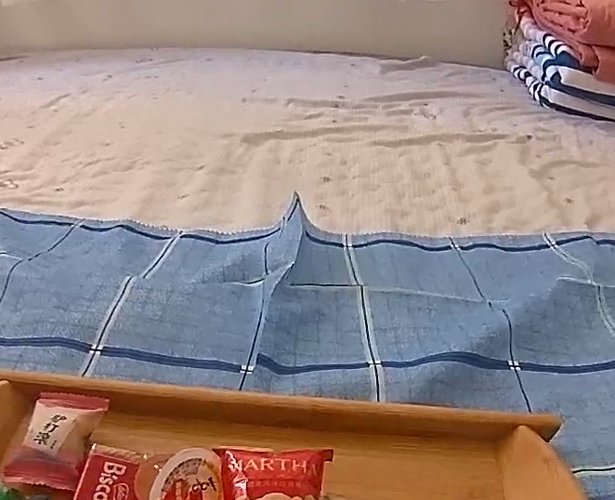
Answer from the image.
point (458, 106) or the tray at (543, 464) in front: tray at (543, 464)
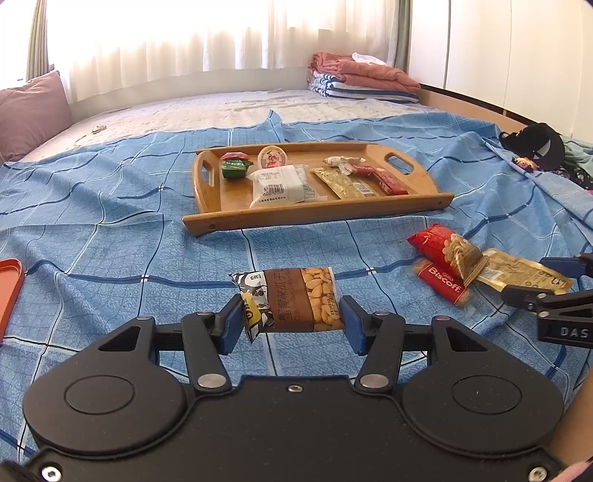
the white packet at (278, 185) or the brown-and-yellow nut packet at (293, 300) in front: brown-and-yellow nut packet
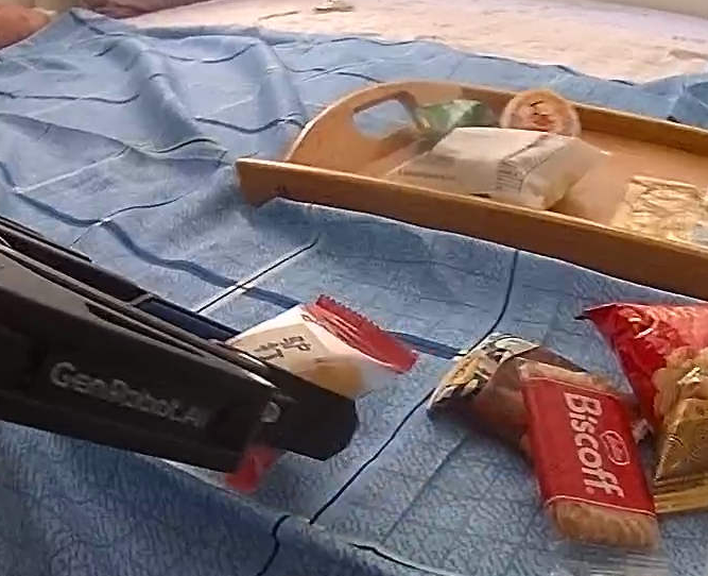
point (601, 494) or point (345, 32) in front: point (601, 494)
